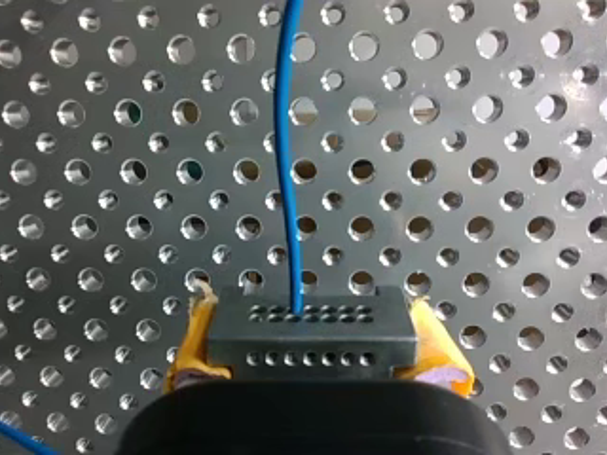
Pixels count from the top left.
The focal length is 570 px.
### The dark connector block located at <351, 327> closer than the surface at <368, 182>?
yes

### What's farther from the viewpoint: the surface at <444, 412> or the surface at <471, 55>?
the surface at <471, 55>

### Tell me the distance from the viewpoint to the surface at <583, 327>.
approximately 8.0 in

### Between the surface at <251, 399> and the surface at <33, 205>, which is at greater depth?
the surface at <33, 205>

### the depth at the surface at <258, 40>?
approximately 7.4 in

